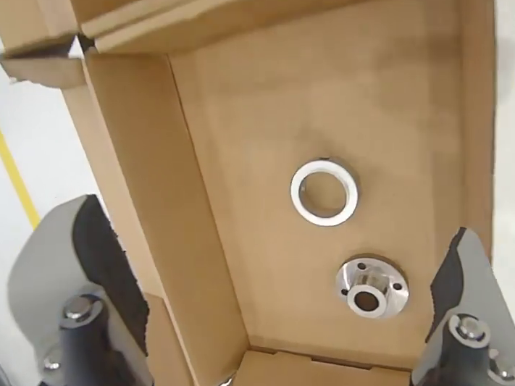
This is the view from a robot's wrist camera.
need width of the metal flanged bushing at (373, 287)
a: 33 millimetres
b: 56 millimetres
b

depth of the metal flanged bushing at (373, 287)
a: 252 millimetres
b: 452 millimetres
a

